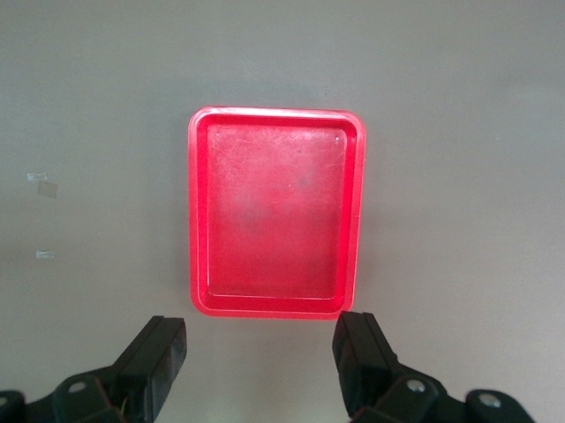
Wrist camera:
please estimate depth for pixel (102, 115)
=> 53.1 centimeters
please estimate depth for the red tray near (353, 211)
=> 52.9 centimeters
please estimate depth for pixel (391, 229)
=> 56.1 centimeters
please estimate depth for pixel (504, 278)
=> 57.6 centimeters
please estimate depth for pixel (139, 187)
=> 55.0 centimeters
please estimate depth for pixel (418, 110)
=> 52.8 centimeters
